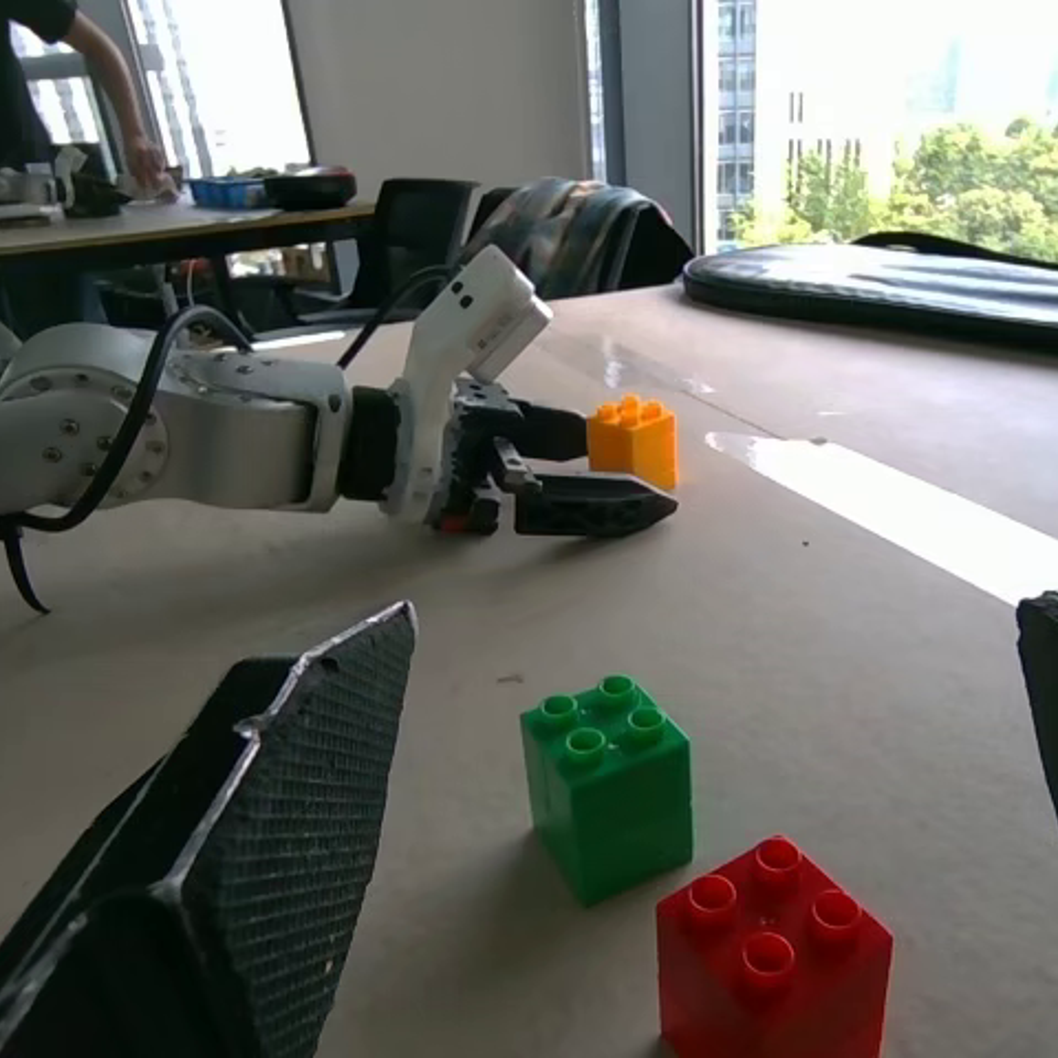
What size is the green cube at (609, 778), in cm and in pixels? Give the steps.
True span: about 4.7 cm
Endpoints: (578, 692), (646, 879)
Span in the image = sqrt((646 - 578)^2 + (879 - 692)^2) = 199 px
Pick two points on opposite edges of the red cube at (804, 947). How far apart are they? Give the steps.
True span: about 4.1 cm
Endpoints: (660, 947), (891, 947)
Span in the image = 891 - 660 = 231 px
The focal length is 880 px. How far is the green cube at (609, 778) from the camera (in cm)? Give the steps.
Distance from the camera = focal length * true span / span in the image = 880 * 4.7 / 199 = 20.8 cm
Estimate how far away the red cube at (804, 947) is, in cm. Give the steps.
Distance from the camera = focal length * true span / span in the image = 880 * 4.1 / 231 = 15.6 cm
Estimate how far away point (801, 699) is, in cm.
26.6
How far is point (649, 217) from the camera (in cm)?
110.3
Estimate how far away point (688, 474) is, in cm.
43.5
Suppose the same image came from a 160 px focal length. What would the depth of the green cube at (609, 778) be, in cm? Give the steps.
Distance from the camera = focal length * true span / span in the image = 160 * 4.7 / 199 = 3.8 cm
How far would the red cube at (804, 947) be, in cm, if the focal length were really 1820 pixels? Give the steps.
Distance from the camera = focal length * true span / span in the image = 1820 * 4.1 / 231 = 32.3 cm
